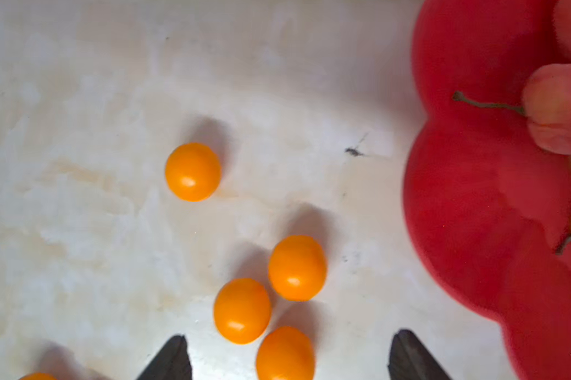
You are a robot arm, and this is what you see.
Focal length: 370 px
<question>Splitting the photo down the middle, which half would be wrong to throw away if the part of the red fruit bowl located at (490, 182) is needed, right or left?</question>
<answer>Right.</answer>
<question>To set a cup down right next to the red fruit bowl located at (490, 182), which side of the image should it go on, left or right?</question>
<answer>Right.</answer>
